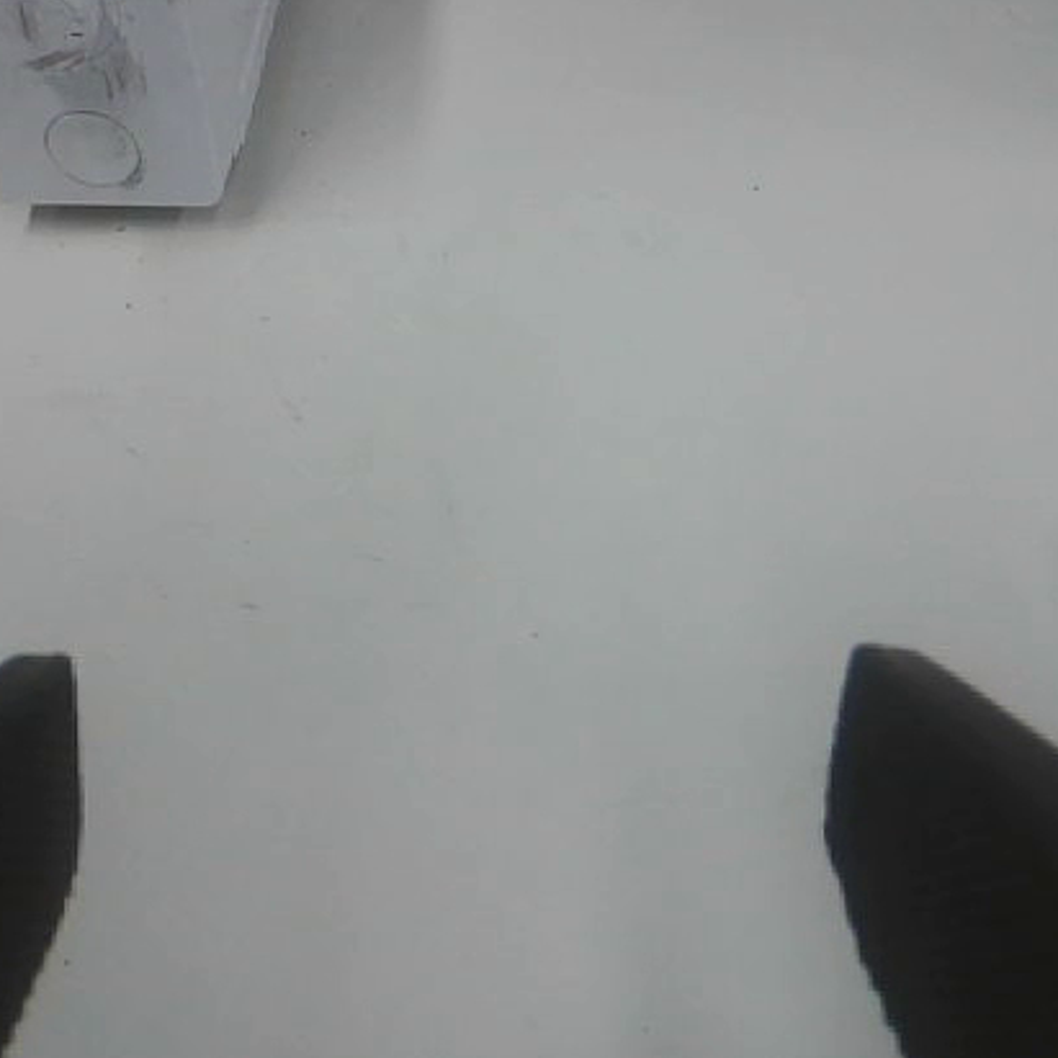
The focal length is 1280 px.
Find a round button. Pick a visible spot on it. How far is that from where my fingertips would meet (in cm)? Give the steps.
Where the fingertips would meet: at (457, 741), depth ≈ 12.0 cm
Round button: at (91, 148), depth ≈ 50.4 cm
Ahead = object depth − fingertip depth = 50.4 − 12.0 = 38.4 cm
Right of the fingertips ≈ -14.2 cm
Down from the fingertips ≈ -13.3 cm
Total distance = √(ahead² + right² + down²) = √(38.4² + (-14.2)² + (-13.3)²) = 43.0 cm
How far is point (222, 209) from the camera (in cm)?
54.9
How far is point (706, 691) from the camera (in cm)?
39.0
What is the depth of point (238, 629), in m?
0.410
